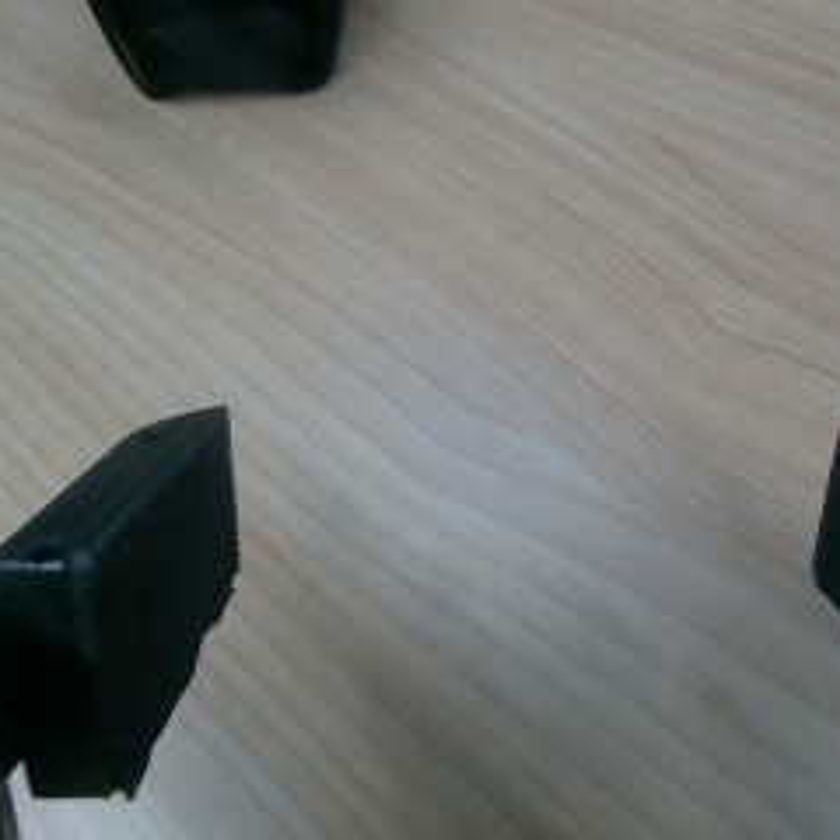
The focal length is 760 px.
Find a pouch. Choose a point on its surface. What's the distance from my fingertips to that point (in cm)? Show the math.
Where the fingertips would meet: pixel (510, 463), depth ≈ 11.2 cm
Pouch: pixel (218, 43), depth ≈ 20.6 cm
Forward = object depth − fingertip depth = 20.6 − 11.2 = 9.4 cm
Right of the fingertips ≈ -7.2 cm
Down from the fingertips ≈ -10.9 cm
Total distance = √(forward² + right² + down²) = √(9.4² + (-7.2)² + (-10.9)²) = 16.1 cm
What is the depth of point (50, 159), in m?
0.21
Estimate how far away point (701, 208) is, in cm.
18.6
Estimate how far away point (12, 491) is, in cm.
14.8
